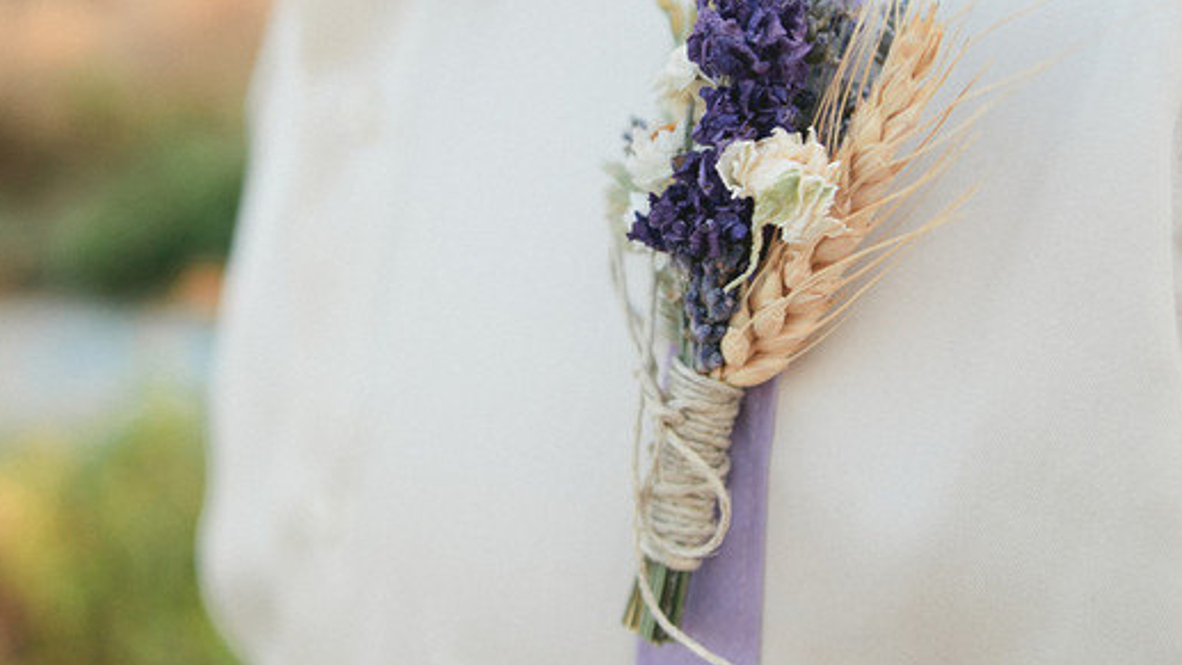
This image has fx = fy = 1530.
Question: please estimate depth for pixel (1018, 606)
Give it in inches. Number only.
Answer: 9.9

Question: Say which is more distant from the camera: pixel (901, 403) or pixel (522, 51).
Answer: pixel (522, 51)

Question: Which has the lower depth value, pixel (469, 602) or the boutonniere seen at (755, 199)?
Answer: boutonniere seen at (755, 199)

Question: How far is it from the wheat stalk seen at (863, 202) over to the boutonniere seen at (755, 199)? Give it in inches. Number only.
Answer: 0.8

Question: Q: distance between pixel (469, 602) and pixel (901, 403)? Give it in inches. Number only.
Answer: 3.8

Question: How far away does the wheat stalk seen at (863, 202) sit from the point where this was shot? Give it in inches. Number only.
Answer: 9.6

